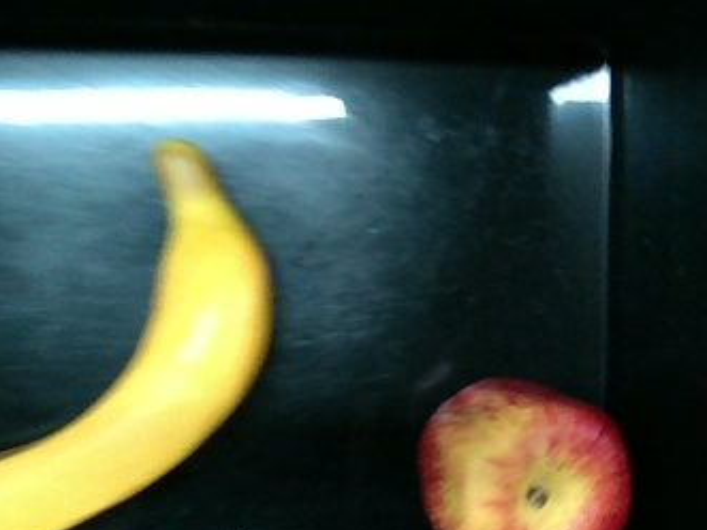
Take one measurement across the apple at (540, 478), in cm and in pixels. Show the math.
True size ≈ 7.3 cm
Endpoints: (421, 478), (629, 478)
Size in pixels = 629 − 421 = 208 px
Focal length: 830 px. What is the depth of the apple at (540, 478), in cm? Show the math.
Depth = focal length × true size / size in pixels = 830 × 7.3 / 208 = 29.1 cm
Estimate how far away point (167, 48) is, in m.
0.29
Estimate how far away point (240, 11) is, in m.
0.28
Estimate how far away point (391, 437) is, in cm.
32.8
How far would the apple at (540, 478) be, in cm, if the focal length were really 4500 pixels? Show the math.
Depth = focal length × true size / size in pixels = 4500 × 7.3 / 208 = 157.9 cm
